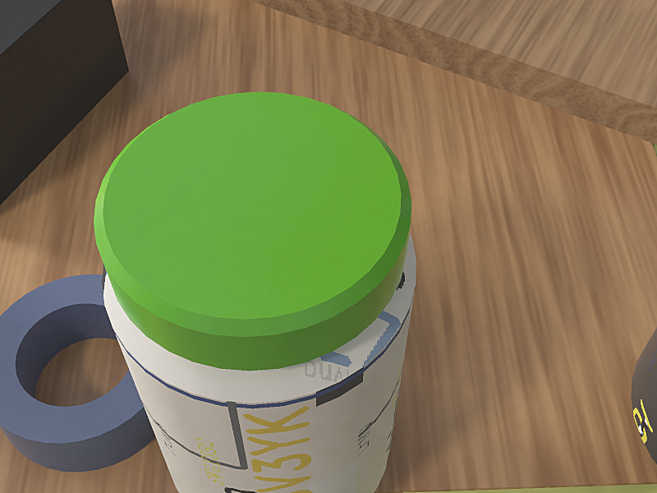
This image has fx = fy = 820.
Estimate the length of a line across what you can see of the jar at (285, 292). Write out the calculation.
Physical span ~ 5.8 cm
Edges: (103, 292), (413, 292)
Span in the image = 413 - 103 = 310 px
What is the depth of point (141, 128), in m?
0.30
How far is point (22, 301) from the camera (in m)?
0.23
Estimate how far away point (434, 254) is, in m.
0.27
